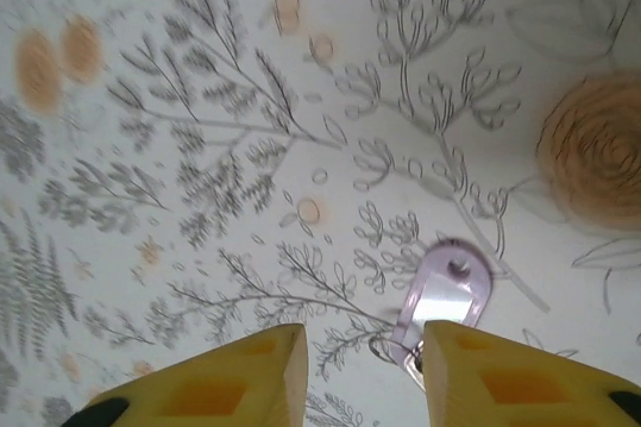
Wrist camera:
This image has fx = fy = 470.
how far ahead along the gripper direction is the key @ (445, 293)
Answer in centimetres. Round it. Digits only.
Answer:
4
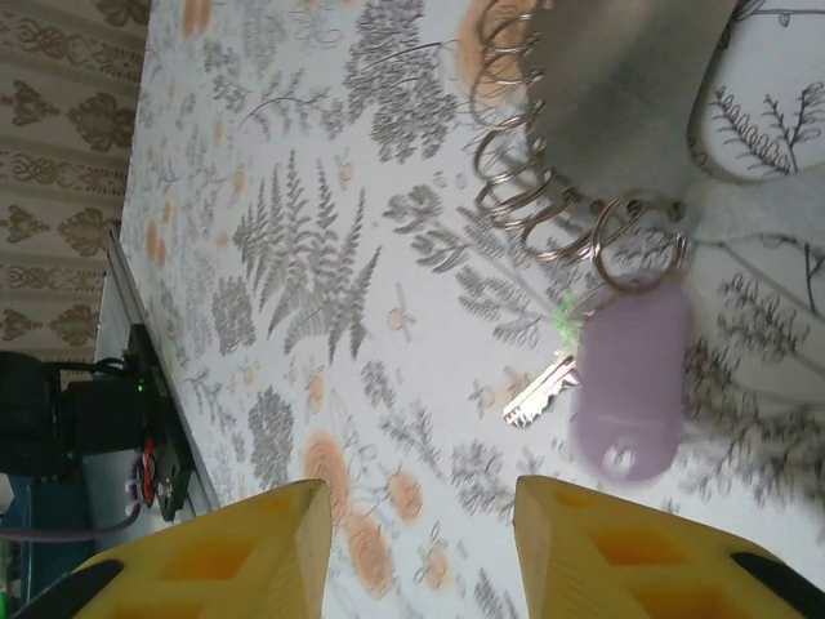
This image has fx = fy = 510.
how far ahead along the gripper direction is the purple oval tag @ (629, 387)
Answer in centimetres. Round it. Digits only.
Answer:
3
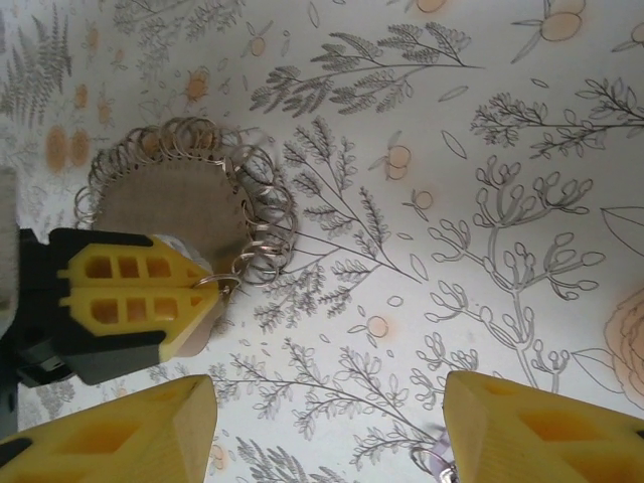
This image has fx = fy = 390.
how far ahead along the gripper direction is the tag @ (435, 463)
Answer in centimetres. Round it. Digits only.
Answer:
3
